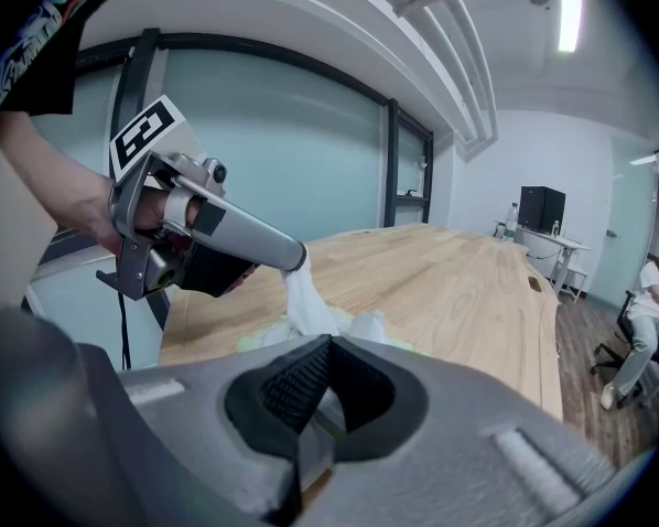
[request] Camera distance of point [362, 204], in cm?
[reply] 130 centimetres.
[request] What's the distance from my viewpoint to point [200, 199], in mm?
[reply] 88 millimetres.
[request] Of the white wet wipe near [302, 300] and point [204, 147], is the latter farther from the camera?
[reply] Yes.
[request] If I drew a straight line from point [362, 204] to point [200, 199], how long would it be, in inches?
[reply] 53 inches.
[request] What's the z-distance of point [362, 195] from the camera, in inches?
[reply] 50 inches.
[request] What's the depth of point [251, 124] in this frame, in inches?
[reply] 25 inches.
